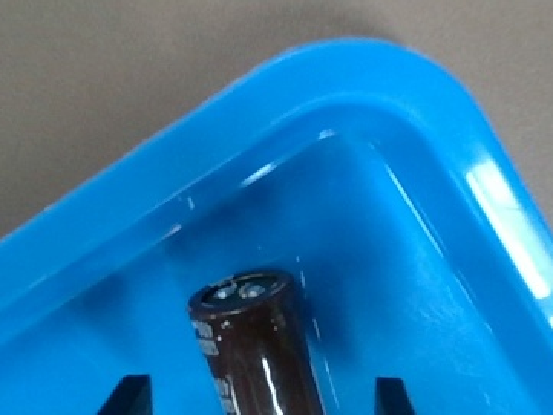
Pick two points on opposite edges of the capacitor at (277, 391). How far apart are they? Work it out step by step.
Real size ≈ 2.5 cm
Endpoints: (225, 408), (315, 379)
Size in the image = sqrt((315 - 225)^2 + (408 - 379)^2) = 95 px
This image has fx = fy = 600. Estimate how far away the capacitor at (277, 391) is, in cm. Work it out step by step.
Depth = focal length * real size / size in the image = 600 * 2.5 / 95 = 15.8 cm
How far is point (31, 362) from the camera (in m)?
0.178
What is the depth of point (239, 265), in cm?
17.1
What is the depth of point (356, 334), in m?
0.176
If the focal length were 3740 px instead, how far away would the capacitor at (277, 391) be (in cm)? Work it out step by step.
Depth = focal length * real size / size in the image = 3740 * 2.5 / 95 = 98.4 cm
